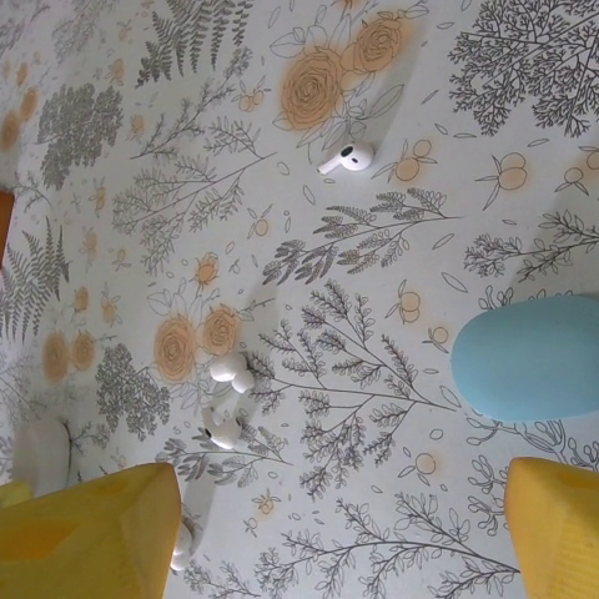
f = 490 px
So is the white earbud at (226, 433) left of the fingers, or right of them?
From what I can see, left.
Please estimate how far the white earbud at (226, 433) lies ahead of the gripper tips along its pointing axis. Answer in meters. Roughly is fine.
About 0.14 m.
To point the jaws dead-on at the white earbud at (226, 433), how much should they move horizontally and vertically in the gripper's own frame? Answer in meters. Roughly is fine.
Aligning the claw with the white earbud at (226, 433) in the end effector's frame takes 0.06 m left and 0.10 m down.
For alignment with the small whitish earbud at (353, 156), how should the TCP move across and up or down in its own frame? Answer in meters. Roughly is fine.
It's 0.01 m right and 0.04 m up in the gripper's frame.
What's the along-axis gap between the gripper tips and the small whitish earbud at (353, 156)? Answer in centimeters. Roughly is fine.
Still 16 cm.
